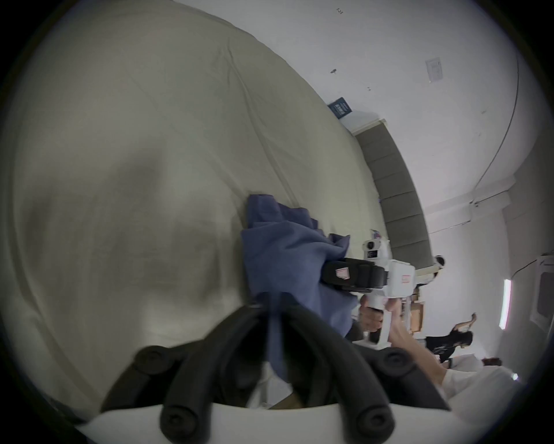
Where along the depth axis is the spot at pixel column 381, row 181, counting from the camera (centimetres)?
Around 96.4cm.
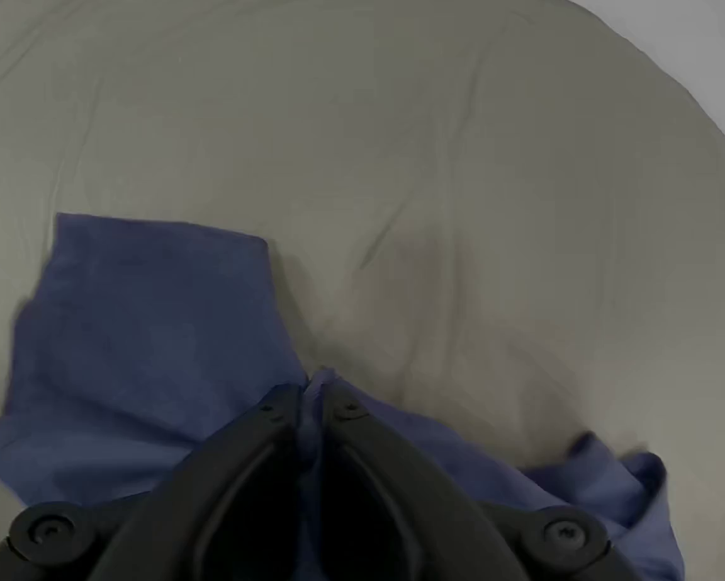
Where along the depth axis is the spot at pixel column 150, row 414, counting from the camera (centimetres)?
Around 11.6cm.
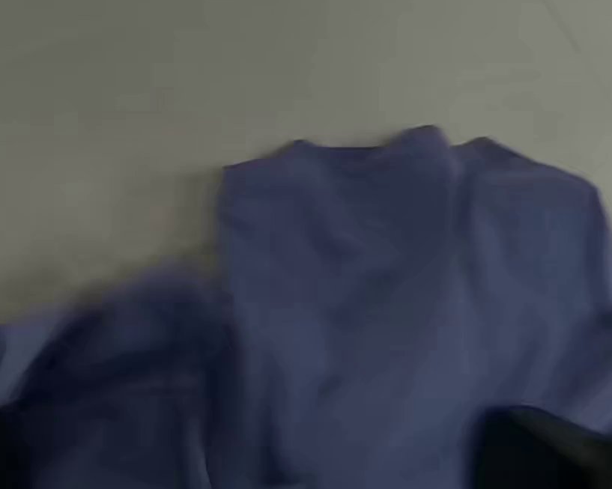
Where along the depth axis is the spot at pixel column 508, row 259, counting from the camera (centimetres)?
Around 22.8cm.
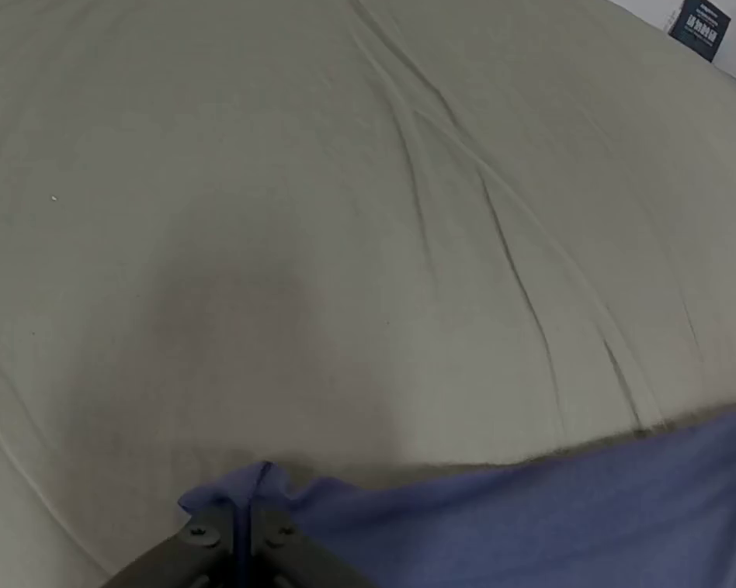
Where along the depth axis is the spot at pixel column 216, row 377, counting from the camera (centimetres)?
Around 12.1cm.
